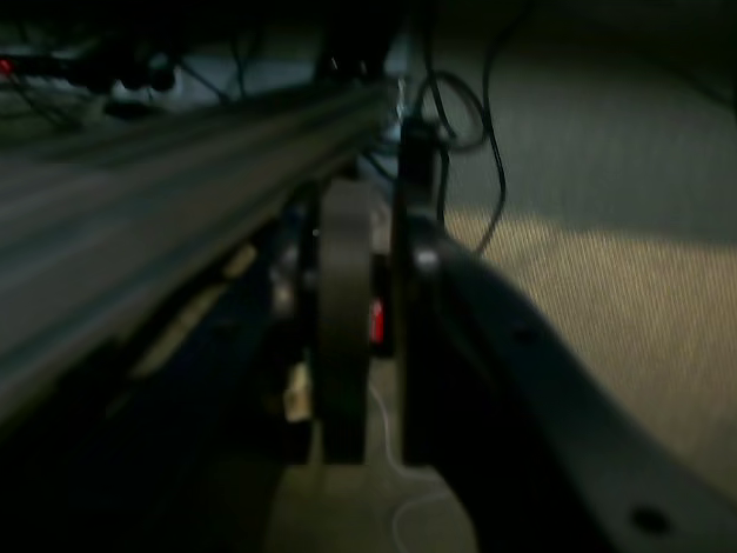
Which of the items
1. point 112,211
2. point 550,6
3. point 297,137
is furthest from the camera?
point 550,6

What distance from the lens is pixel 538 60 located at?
2.790 feet

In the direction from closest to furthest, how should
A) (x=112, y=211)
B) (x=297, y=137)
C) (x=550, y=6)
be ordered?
(x=112, y=211) → (x=297, y=137) → (x=550, y=6)

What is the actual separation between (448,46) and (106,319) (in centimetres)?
73.1

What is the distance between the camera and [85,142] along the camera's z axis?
0.27 metres

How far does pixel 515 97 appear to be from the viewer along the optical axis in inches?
34.31

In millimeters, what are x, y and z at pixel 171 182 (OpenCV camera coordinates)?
(-84, -40, 276)

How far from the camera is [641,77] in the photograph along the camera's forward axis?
0.84m

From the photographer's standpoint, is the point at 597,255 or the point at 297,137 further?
the point at 597,255

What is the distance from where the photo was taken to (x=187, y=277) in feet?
1.00

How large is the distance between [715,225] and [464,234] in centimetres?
34.3

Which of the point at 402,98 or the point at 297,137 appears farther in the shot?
the point at 402,98

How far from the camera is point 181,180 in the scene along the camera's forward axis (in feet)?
0.93

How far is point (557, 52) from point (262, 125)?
1.939ft

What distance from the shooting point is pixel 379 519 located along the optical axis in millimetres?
1175

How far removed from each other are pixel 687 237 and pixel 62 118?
0.90m

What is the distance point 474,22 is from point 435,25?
51 mm

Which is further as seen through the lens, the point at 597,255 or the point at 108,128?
the point at 597,255

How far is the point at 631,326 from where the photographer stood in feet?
3.13

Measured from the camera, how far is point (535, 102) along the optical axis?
0.87m

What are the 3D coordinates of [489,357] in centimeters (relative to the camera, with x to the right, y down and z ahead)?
(1.5, 1.0, 7.8)

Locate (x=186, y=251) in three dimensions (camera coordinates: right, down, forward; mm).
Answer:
(-82, -11, 292)

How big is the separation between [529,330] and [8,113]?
106.1cm
